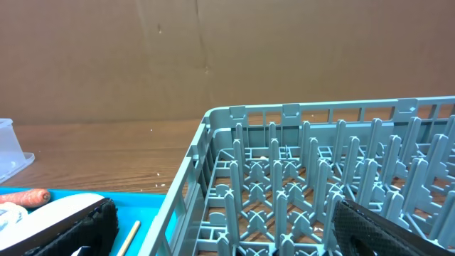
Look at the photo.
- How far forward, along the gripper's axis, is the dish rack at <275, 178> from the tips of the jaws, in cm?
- Approx. 15.9 centimetres.
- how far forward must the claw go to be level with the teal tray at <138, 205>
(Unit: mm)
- Approx. 201 millimetres.
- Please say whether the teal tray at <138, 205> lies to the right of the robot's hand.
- nope
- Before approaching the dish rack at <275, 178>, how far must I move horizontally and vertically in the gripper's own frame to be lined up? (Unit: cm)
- You'd move 6.0 centimetres right and 10.3 centimetres down.
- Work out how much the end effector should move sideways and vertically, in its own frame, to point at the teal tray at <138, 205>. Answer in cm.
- Move 13.6 centimetres left and 18.8 centimetres down.
